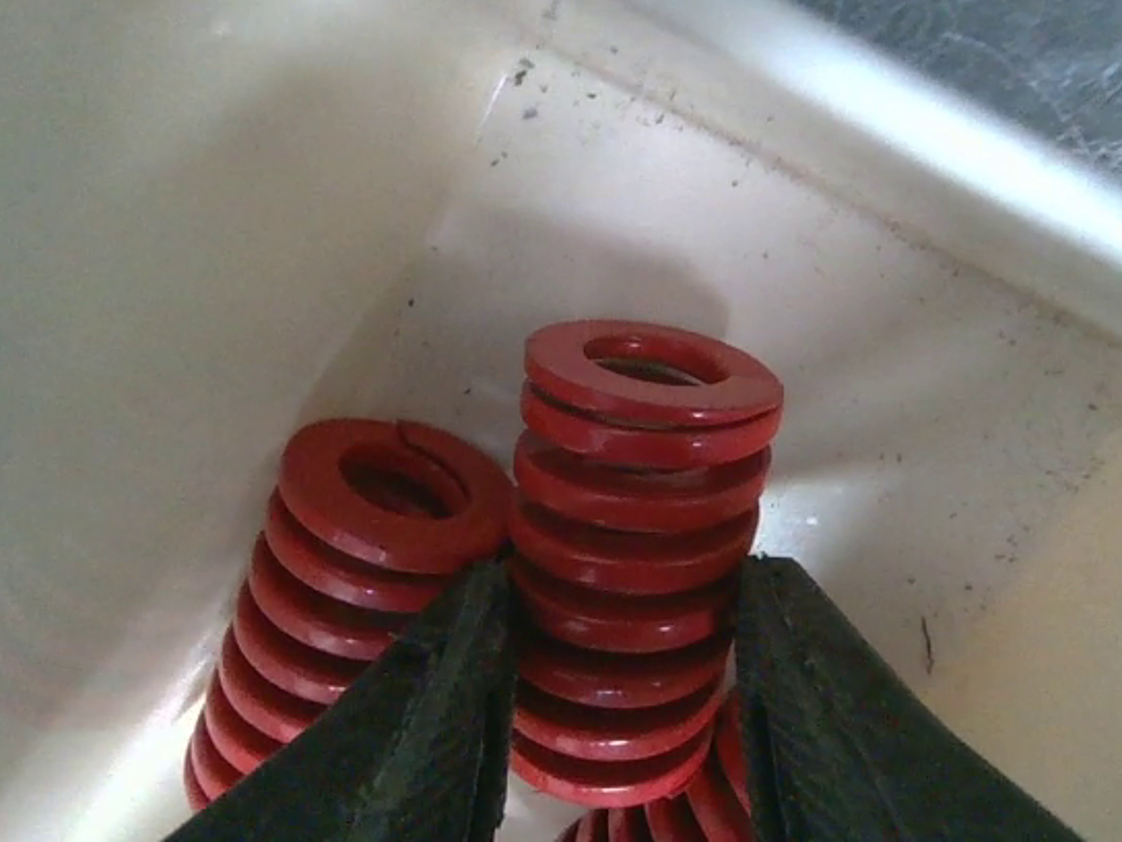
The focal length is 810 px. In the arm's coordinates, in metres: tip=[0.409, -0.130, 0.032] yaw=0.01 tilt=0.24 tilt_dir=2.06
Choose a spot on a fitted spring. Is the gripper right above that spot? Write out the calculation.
Fitted spring: at (712, 810)
Spot straight below the gripper: (637, 638)
Error right in the picture ≈ 0.010 m
Error up in the picture ≈ -0.023 m
Picture right, in the arm's axes = (cos(yaw), sin(yaw)) = (cos(0.01), sin(0.01)) = (1.000, 0.010)
Picture up, in the arm's axes = (-sin(yaw), cos(yaw)) = (-0.010, 1.000)
Move = error right × picture right + error up × picture up = 0.010 × (1.000, 0.010) + (-0.023) × (-0.010, 1.000) = (0.010, -0.023) m
Target = tip + move = (0.409, -0.130) + (0.010, -0.023) = (0.419, -0.153) m
Distance to move = √(0.010² + (-0.023)²) = 0.025 m
Lined up (within 0.02 m)? 0.025 ≥ 0.02, so no
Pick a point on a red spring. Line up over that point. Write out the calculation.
Red spring: at (652, 419)
Spot straight below the gripper: (637, 638)
Error right in the picture ≈ 0.002 m
Error up in the picture ≈ 0.029 m
Picture right, in the arm's axes = (cos(yaw), sin(yaw)) = (cos(0.01), sin(0.01)) = (1.000, 0.010)
Picture up, in the arm's axes = (-sin(yaw), cos(yaw)) = (-0.010, 1.000)
Move = error right × picture right + error up × picture up = 0.002 × (1.000, 0.010) + 0.029 × (-0.010, 1.000) = (0.002, 0.029) m
Target = tip + move = (0.409, -0.130) + (0.002, 0.029) = (0.411, -0.101) m
Distance to move = √(0.002² + 0.029²) = 0.029 m
Already lined up (within 0.02 m)? 0.029 ≥ 0.02, so no
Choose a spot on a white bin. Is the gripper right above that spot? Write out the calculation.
White bin: at (318, 124)
Spot straight below the gripper: (637, 638)
Error right in the picture ≈ -0.044 m
Error up in the picture ≈ 0.060 m
Picture right, in the arm's axes = (cos(yaw), sin(yaw)) = (cos(0.01), sin(0.01)) = (1.000, 0.010)
Picture up, in the arm's axes = (-sin(yaw), cos(yaw)) = (-0.010, 1.000)
Move = error right × picture right + error up × picture up = -0.044 × (1.000, 0.010) + 0.060 × (-0.010, 1.000) = (-0.045, 0.060) m
Target = tip + move = (0.409, -0.130) + (-0.045, 0.060) = (0.364, -0.070) m
Distance to move = √((-0.045)² + 0.060²) = 0.075 m
Lined up (within 0.02 m)? 0.075 ≥ 0.02, so no
